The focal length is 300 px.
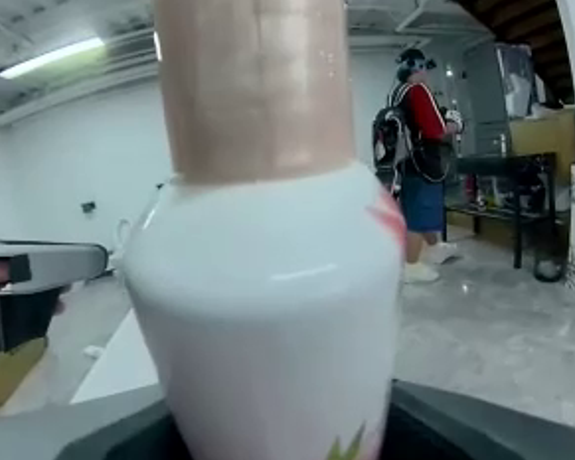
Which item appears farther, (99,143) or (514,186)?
(99,143)

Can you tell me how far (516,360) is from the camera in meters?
1.14

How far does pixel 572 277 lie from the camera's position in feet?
4.86

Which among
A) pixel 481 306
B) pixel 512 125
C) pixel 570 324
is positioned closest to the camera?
pixel 570 324

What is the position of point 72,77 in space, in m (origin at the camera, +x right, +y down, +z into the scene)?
(-2.637, -1.835, 2.955)

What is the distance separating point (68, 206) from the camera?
3571 millimetres

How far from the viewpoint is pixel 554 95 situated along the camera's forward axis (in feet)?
10.26

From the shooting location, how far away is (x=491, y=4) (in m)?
2.46

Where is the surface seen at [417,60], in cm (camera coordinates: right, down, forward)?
(88.8, -116.6, 177.0)

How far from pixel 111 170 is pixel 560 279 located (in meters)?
4.82

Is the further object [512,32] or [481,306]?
[512,32]

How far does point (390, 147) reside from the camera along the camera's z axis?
1921 millimetres

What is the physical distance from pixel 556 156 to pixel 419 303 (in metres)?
1.68

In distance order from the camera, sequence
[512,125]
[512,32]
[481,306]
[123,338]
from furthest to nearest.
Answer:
[512,32] > [512,125] > [481,306] > [123,338]

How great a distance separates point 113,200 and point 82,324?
6.049ft

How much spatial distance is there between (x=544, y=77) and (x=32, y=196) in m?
7.33

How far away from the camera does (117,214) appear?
12.243 ft

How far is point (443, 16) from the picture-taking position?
313.5cm

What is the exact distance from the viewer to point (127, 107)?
348.7 cm

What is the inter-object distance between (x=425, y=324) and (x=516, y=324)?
1.725 ft

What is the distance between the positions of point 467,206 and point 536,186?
710 mm

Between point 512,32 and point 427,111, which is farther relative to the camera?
point 512,32

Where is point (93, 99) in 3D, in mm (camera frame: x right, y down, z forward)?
(-2566, -1705, 3368)
